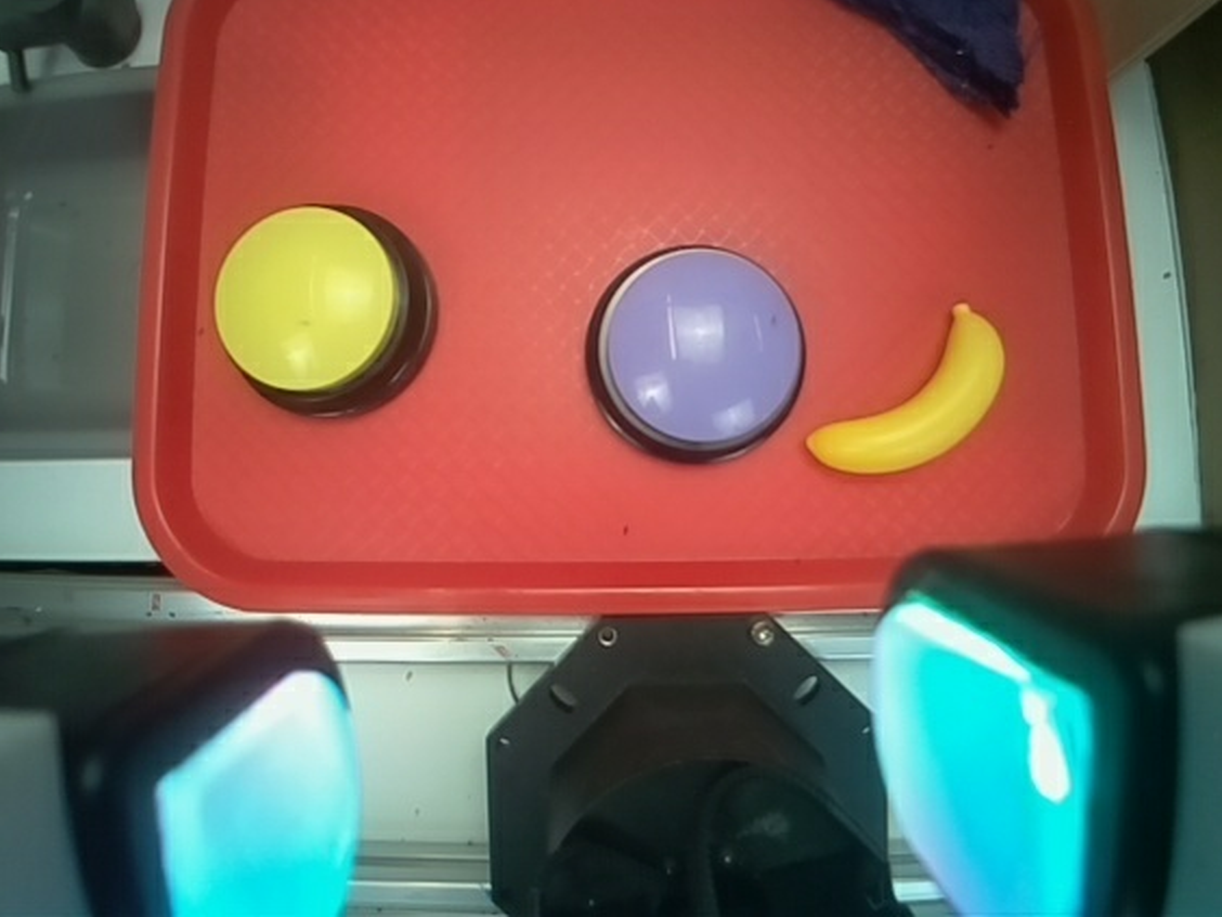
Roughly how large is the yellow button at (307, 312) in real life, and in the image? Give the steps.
Actual size ≈ 7.0 cm
Endpoints: (307, 207), (307, 391)
Apparent size = 391 - 207 = 184 px
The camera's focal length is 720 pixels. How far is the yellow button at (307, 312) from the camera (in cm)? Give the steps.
Distance = focal length × actual size / apparent size = 720 × 7.0 / 184 = 27.4 cm
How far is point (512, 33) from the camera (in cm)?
30.7
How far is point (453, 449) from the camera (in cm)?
29.2
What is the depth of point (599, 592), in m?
0.275
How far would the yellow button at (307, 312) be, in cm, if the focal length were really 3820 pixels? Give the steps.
Distance = focal length × actual size / apparent size = 3820 × 7.0 / 184 = 145.3 cm
